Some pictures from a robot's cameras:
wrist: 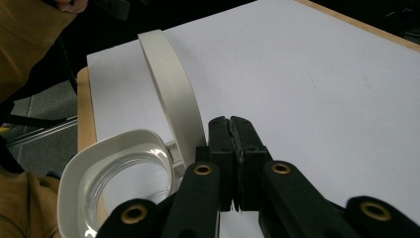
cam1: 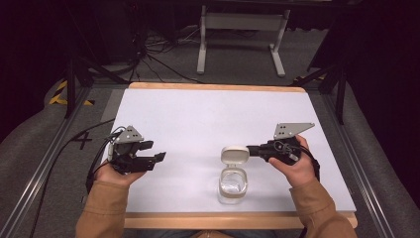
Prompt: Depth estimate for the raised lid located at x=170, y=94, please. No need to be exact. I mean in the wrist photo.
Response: about 4 inches

